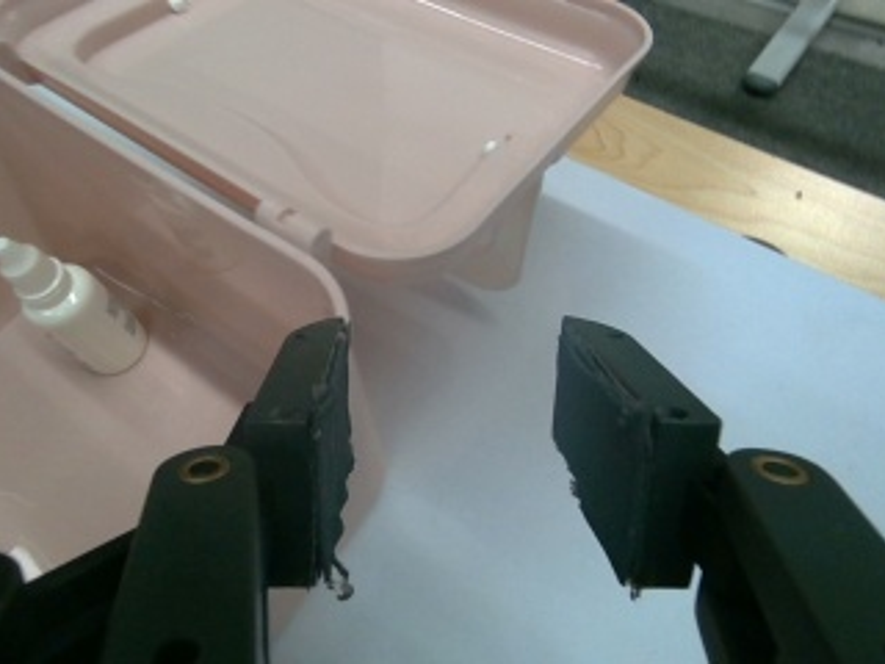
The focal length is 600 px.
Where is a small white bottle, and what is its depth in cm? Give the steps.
Location: (78, 311)
Endpoints: (44, 327), (88, 271)
Span in pixels = sqrt((88 - 44)**2 + (327 - 271)**2) = 71 px
Physical span ~ 2.8 cm
Depth = focal length * physical span / span in pixels = 600 * 2.8 / 71 = 23.7 cm
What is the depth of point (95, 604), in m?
0.063
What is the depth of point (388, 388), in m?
0.268
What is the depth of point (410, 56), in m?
0.243
